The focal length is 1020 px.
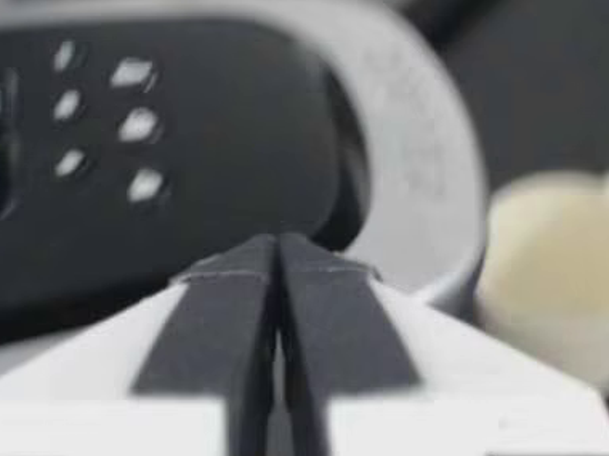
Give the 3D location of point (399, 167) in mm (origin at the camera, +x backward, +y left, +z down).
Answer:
(-192, -18, -11)

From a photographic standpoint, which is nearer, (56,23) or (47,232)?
(47,232)

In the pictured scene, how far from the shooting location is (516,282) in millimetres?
447

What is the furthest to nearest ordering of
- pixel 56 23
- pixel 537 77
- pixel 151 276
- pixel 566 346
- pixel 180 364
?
pixel 537 77, pixel 566 346, pixel 56 23, pixel 151 276, pixel 180 364

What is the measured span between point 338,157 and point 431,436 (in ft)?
0.424

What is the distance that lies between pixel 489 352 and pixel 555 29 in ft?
1.765

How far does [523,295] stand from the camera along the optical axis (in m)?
0.452

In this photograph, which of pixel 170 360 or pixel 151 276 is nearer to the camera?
pixel 170 360

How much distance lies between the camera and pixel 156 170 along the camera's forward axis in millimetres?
186

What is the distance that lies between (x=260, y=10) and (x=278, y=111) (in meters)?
0.034

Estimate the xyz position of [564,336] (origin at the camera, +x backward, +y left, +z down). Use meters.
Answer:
(-0.394, -0.099, 0.042)

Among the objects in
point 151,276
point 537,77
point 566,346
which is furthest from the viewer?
point 537,77

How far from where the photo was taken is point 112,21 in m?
0.213

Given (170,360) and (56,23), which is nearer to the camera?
(170,360)

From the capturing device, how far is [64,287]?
0.170m

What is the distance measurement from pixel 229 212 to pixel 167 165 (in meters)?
0.016

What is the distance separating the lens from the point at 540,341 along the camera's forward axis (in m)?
0.401

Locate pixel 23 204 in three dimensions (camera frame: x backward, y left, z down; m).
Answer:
(-0.181, 0.050, -0.004)

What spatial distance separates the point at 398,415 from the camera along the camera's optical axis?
67mm

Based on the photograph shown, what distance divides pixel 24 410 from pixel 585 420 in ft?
0.118

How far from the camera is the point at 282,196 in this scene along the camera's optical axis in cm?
18.3

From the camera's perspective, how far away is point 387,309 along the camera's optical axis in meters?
0.090
